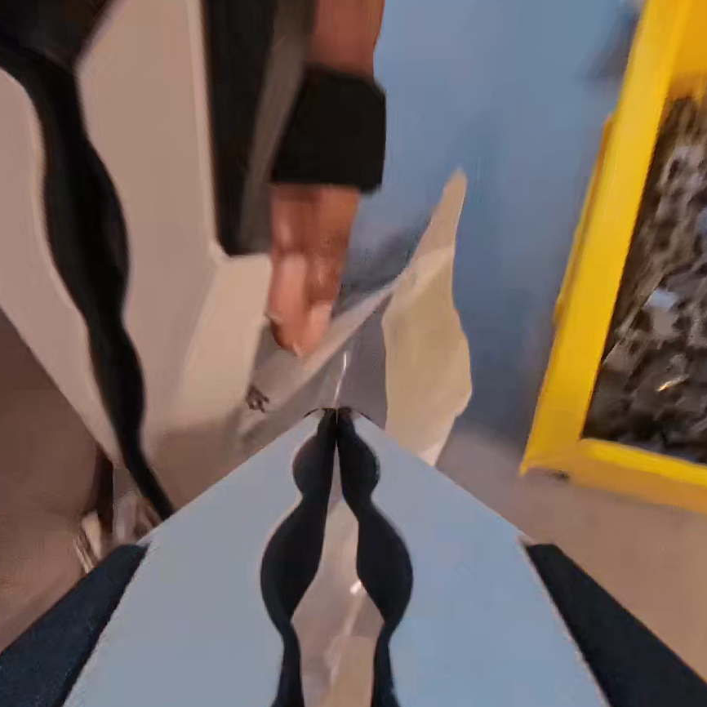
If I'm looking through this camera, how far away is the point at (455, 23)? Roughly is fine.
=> About 0.37 m.
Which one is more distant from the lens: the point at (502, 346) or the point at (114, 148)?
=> The point at (502, 346).
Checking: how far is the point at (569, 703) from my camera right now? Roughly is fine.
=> About 0.07 m.
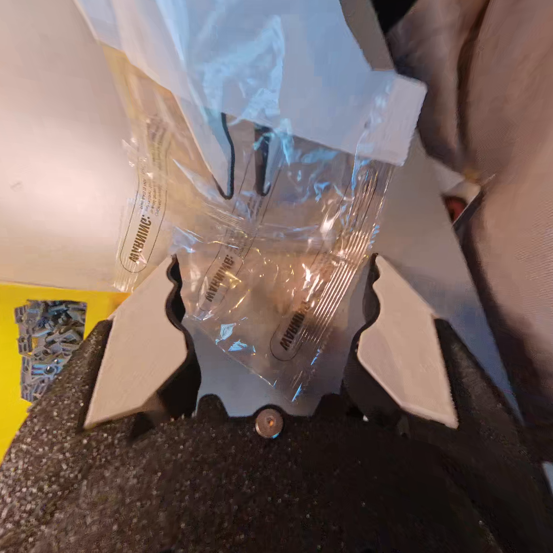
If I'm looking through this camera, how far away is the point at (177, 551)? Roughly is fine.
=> About 0.04 m.
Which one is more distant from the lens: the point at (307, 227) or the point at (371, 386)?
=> The point at (307, 227).
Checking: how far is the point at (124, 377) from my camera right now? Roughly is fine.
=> About 0.07 m.
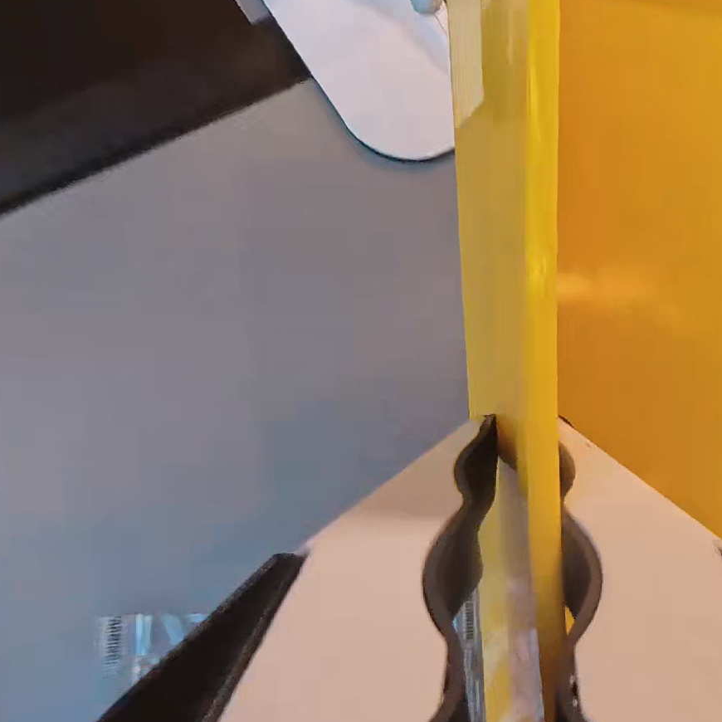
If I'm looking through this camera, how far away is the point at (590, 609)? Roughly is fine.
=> About 0.08 m.
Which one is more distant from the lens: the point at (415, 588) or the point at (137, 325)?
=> The point at (137, 325).
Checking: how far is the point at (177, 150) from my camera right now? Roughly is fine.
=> About 0.31 m.
